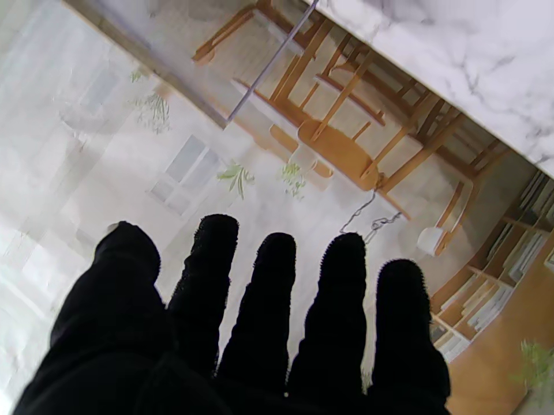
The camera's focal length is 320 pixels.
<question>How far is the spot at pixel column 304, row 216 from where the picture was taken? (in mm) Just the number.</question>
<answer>631</answer>
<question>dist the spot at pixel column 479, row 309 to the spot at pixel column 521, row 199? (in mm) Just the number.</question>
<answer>218</answer>
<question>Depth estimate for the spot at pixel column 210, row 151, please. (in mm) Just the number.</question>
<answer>614</answer>
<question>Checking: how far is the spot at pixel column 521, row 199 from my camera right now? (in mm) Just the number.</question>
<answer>639</answer>
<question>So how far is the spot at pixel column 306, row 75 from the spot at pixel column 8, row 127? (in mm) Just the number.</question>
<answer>621</answer>
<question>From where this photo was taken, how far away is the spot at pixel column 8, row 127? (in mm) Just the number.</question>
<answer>605</answer>
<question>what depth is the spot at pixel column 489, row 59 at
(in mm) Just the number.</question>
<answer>289</answer>
